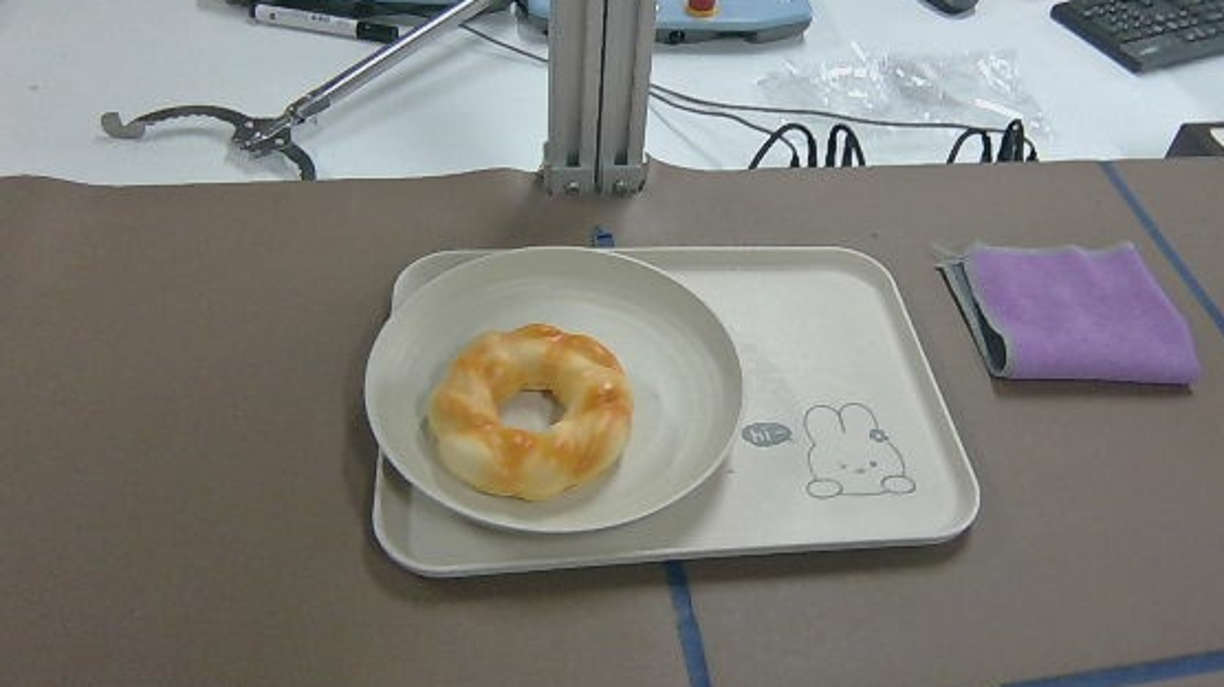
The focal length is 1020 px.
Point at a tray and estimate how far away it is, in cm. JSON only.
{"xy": [848, 454], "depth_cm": 56.4}
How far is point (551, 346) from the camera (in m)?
0.550
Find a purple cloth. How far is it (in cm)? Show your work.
Location: (1053, 311)
Edges: (965, 313), (1178, 313)
Size in pixels = 1178 - 965 = 213 px
Physical size: about 13.4 cm
Distance from the camera = focal length * physical size / size in pixels = 1020 * 13.4 / 213 = 64.2 cm
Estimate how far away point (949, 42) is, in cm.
112.2
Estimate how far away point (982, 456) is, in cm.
57.6
